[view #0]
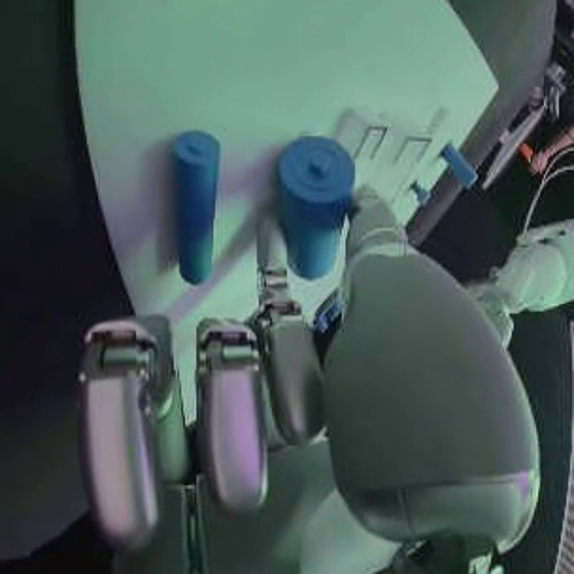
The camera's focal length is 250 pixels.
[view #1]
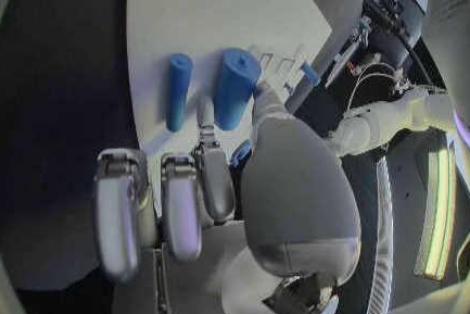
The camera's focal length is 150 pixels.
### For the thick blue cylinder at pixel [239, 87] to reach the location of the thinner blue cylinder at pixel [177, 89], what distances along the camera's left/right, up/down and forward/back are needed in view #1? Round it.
4 cm left / 1 cm down / 3 cm back

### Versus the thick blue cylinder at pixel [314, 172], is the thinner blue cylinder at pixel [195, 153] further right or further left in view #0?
left

